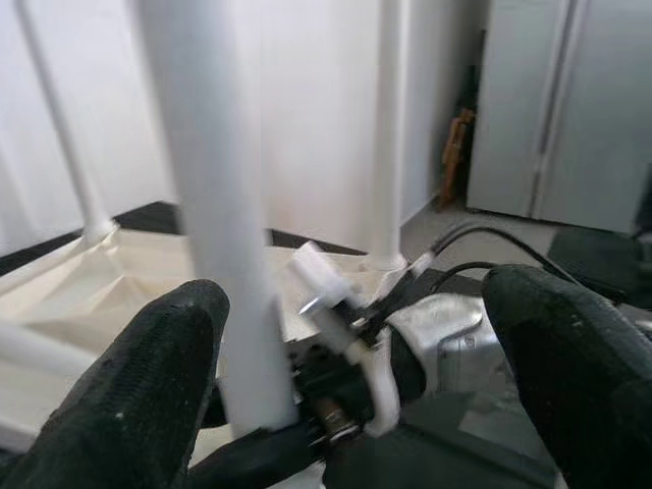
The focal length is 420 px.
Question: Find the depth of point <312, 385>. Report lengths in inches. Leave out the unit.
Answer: 8.9

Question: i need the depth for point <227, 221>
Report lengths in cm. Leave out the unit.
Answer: 18.6

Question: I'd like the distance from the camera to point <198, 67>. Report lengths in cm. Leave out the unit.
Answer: 16.2

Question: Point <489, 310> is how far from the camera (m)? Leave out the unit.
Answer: 0.098

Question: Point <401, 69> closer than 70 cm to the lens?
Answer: Yes.

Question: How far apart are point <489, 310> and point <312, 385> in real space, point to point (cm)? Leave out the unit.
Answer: 15.0

